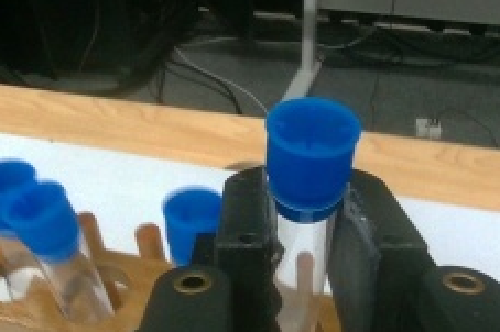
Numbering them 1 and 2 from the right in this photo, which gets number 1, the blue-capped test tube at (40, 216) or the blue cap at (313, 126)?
the blue cap

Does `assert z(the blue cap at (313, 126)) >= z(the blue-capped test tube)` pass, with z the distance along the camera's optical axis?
no

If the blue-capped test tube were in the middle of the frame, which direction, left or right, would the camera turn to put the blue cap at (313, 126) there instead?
right

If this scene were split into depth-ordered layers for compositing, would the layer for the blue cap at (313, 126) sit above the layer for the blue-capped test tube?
yes

